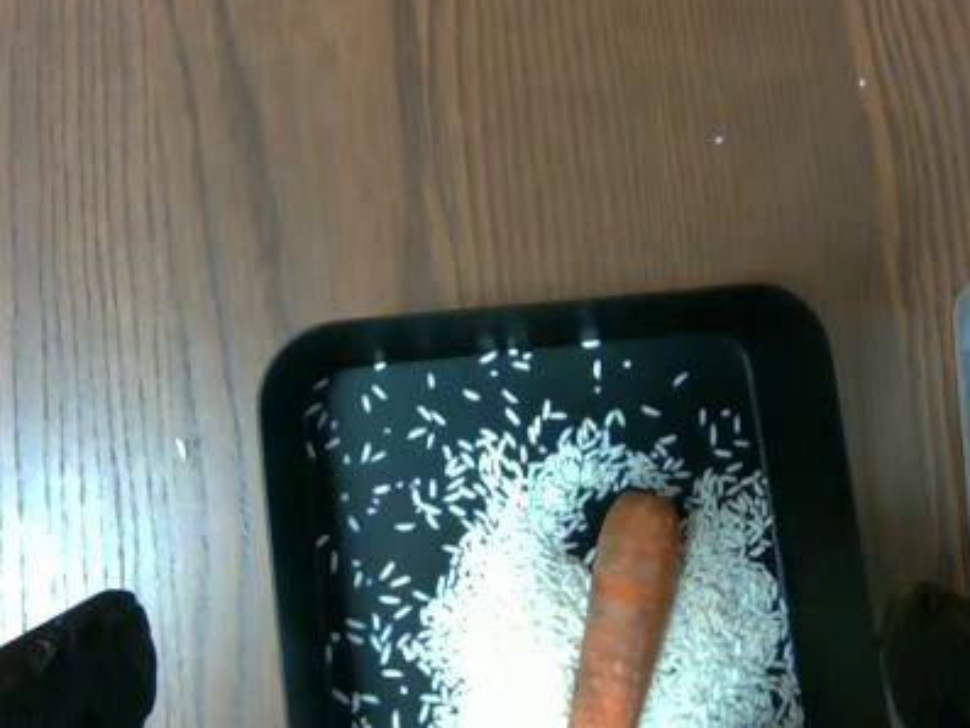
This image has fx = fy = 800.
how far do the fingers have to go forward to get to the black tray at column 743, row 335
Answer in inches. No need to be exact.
8

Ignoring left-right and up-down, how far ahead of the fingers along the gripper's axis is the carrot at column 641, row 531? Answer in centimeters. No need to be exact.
14

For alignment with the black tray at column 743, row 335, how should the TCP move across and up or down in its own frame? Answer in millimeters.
87 right, then 54 down

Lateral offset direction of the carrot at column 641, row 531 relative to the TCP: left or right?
right

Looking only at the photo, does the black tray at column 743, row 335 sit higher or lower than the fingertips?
higher

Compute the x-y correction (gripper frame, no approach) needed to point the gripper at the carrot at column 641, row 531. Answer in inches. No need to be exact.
2 right, then 4 down

